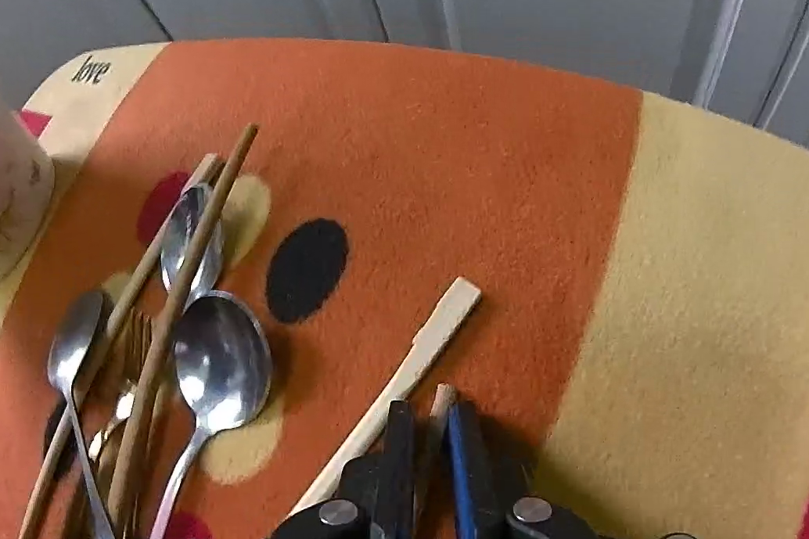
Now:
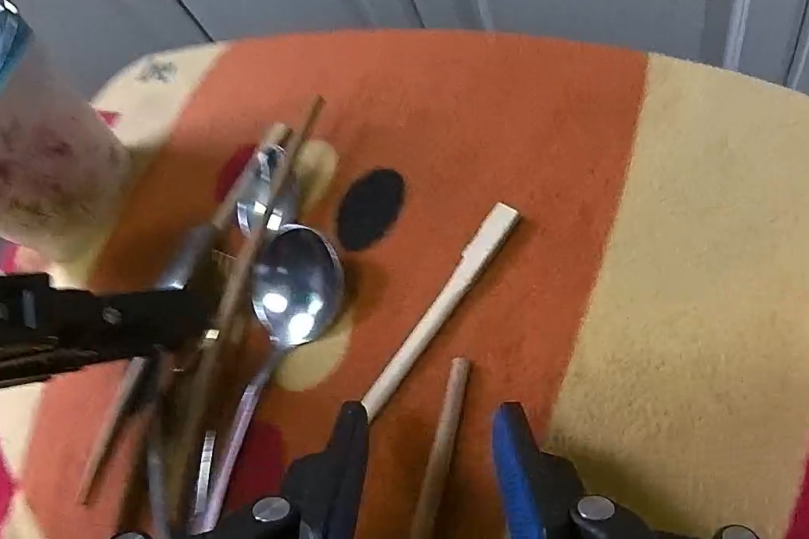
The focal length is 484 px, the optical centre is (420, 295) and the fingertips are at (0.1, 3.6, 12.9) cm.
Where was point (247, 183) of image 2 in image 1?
[170, 227]
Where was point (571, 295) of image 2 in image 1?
[539, 398]
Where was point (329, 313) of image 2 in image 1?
[256, 399]
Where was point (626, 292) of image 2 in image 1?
[604, 395]
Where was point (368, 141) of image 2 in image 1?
[307, 183]
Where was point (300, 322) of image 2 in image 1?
[223, 409]
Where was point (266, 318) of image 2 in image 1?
[186, 398]
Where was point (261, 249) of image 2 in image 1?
[183, 308]
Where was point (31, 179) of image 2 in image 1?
out of view
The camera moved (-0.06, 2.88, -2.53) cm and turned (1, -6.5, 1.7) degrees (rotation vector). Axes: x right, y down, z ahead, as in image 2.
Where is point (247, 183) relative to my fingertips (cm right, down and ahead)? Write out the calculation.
Match in image 1: (170, 227)
Lens distortion: significant, but it mostly cancels in the depth
Without the rotation = (170, 227) rotated by (-1, 6.5, -1.7) degrees = (235, 245)
Shift in y = 245 − 183 = 62 px
Pixels from centre = 245 − 295 = -50 px
Depth = (focal length × move down − pixels from centre × move ahead) / shift = (484 × 2.88 − (-50) × (-2.53)) / 62 = (1393.92 − 126.5) / 62 = 1267.42 / 62 = 20.4 cm
Right of the camera ≈ -7.8 cm
Down from the camera ≈ -5.0 cm
From the fingertips = (right, down, depth) − fingertips = (-7.8, -5.0, 20.4) − (0.1, 3.6, 12.9) = (-7.9, -8.6, 7.5) cm
Is that point where the fingertips would close? no
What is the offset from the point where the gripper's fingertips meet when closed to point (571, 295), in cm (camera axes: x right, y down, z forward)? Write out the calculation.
Match in image 1: (539, 398)
Lens distortion: small
Without the rotation = (539, 398) rotated by (-1, 6.5, -1.7) degrees = (603, 406)
Shift in y = 406 − 295 = 111 px
Pixels from centre = 406 − 295 = 111 px
Depth = (focal length × move down − pixels from centre × move ahead) / shift = (484 × 2.88 − 111 × (-2.53)) / 111 = (1393.92 − (-280.83)) / 111 = 1674.75 / 111 = 15.1 cm
Right of the camera = (x − centre x) × depth / focal length = (571 − 420) × 15.1 / 484 = 4.7 cm
Down from the camera = (y − centre y) × depth / focal length = (295 − 295) × 15.1 / 484 = 0.0 cm
From the fingertips = (right, down, depth) − fingertips = (4.7, 0.0, 15.1) − (0.1, 3.6, 12.9) = (4.6, -3.6, 2.2) cm
Is that point where the fingertips would close? no
